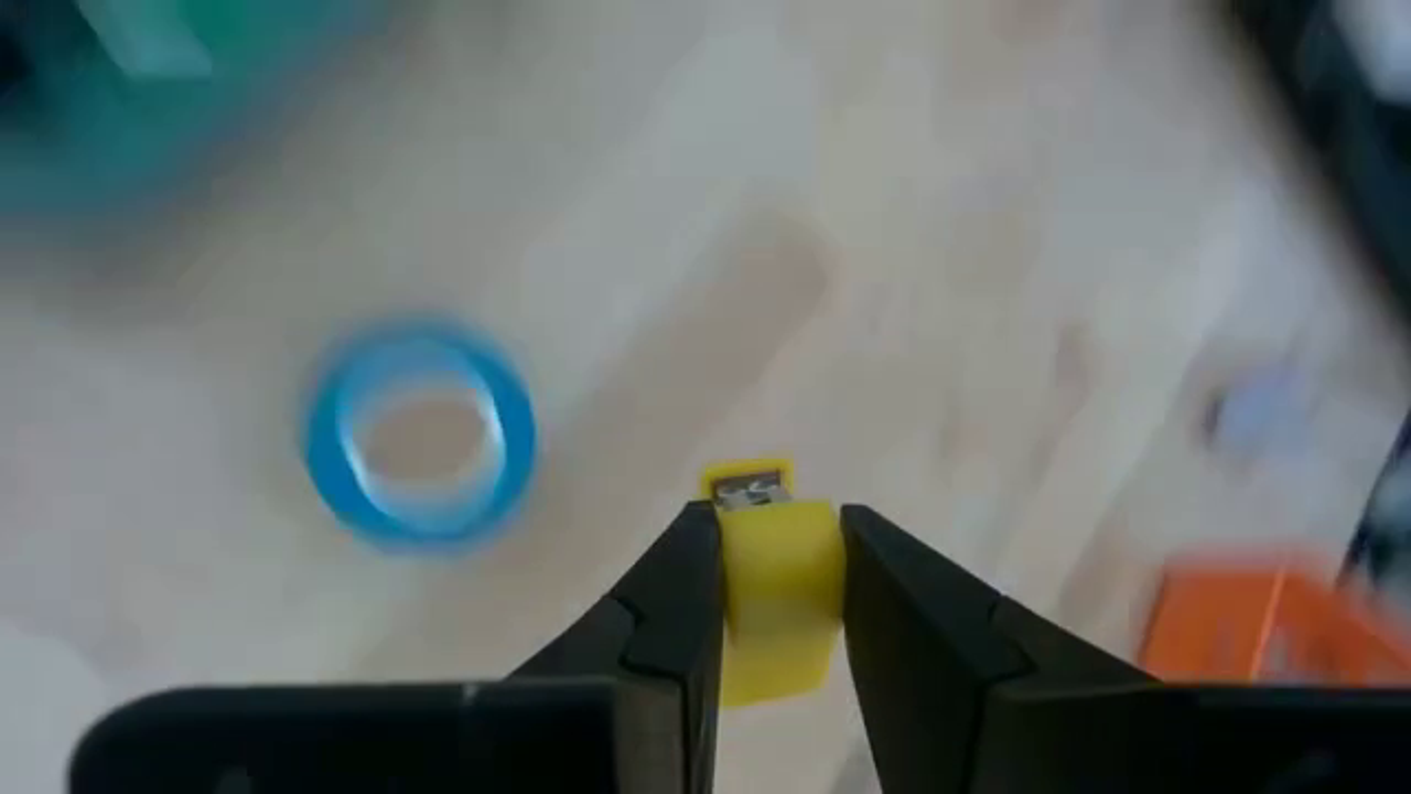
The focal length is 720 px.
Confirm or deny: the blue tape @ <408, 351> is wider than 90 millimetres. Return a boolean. false
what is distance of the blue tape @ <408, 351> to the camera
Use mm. 199 millimetres
